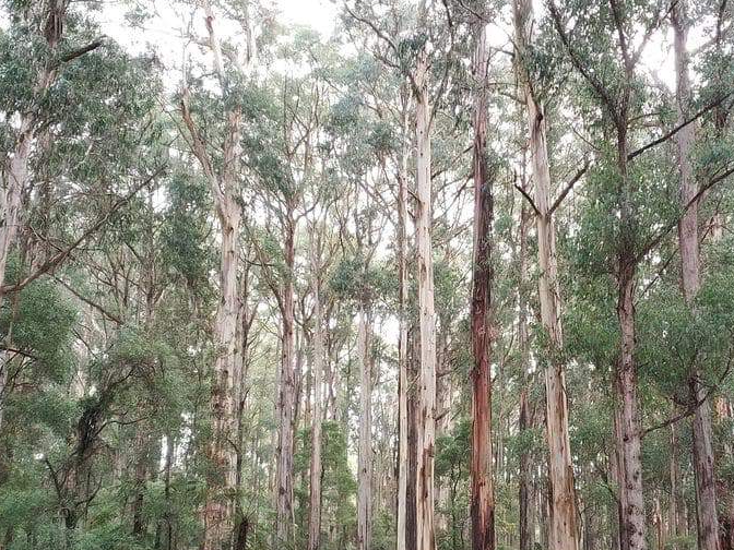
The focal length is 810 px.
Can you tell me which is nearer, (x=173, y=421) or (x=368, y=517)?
(x=173, y=421)

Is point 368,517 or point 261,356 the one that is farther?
point 261,356

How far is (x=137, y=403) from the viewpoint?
13.3 meters

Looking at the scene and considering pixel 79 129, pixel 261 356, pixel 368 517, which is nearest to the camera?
pixel 79 129

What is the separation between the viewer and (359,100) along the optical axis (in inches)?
902

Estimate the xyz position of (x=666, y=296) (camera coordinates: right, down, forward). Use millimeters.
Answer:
(5025, 367, 13279)

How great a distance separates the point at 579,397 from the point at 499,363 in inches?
200

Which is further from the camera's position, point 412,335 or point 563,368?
point 412,335

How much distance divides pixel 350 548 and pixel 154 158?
21.7m

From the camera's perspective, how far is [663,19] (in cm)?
1198

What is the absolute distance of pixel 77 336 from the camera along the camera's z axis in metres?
17.0

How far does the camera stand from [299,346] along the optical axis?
35460 millimetres

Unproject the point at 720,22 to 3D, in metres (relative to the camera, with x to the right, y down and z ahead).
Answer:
(5.48, -3.88, 12.62)

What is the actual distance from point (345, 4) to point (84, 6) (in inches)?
214

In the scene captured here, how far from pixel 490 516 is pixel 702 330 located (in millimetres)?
7522

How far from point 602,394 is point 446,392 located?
15.7 m

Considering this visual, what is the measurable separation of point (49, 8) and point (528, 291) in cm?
1400

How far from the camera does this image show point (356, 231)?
2906cm

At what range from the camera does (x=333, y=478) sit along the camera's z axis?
36.3 meters

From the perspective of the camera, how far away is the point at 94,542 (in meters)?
10.7

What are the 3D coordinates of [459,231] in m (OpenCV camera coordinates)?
(2.89, -1.28, 25.16)

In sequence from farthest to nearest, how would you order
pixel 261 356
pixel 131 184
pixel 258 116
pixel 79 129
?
pixel 261 356, pixel 258 116, pixel 131 184, pixel 79 129

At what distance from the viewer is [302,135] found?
86.7ft
